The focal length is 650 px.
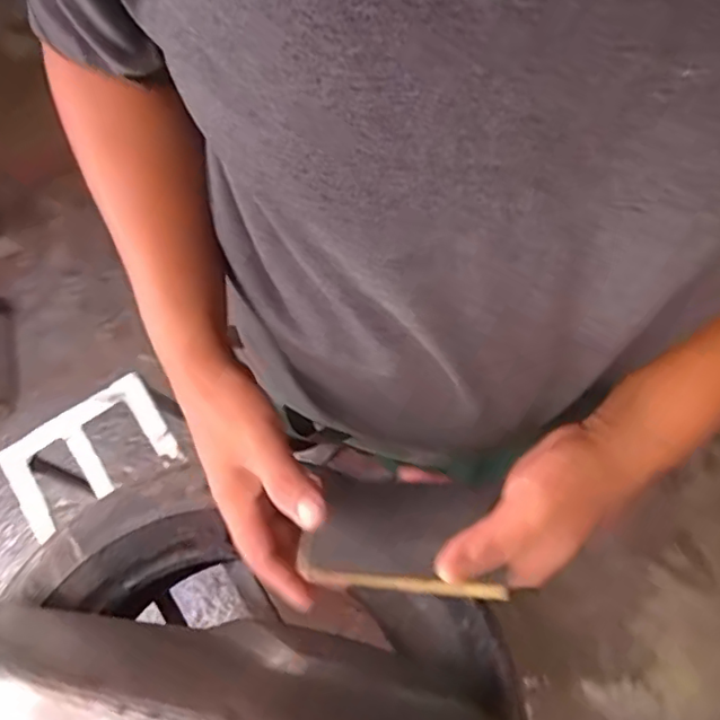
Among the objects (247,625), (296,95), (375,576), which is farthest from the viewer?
(247,625)

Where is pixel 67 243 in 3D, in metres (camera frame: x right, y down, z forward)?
(-0.730, -0.291, 1.581)

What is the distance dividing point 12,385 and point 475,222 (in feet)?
4.697

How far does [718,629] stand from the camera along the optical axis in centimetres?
137.6

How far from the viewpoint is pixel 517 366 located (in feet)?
1.204

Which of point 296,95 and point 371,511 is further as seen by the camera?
point 371,511

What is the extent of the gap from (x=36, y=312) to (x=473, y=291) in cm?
145.4

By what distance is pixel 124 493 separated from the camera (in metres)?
0.640

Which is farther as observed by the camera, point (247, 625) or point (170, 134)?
point (247, 625)

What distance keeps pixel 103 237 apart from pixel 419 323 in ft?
4.922

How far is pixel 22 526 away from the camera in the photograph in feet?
4.361

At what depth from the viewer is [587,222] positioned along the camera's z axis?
0.280 metres

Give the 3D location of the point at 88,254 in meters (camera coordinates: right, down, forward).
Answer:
(-0.692, -0.269, 1.620)

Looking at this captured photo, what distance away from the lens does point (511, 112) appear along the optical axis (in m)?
0.243

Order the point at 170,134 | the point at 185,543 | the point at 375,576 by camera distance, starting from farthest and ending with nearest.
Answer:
1. the point at 185,543
2. the point at 170,134
3. the point at 375,576

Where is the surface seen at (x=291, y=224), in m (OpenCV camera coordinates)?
(-0.033, -0.065, 0.310)

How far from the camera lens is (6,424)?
1.414 metres

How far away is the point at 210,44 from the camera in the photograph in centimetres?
25.0

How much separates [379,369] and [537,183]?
5.79 inches

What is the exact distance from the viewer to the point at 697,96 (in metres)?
0.230

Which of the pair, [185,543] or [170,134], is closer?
[170,134]

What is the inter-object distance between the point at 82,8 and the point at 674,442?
1.230 ft

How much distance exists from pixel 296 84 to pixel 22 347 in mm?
1448
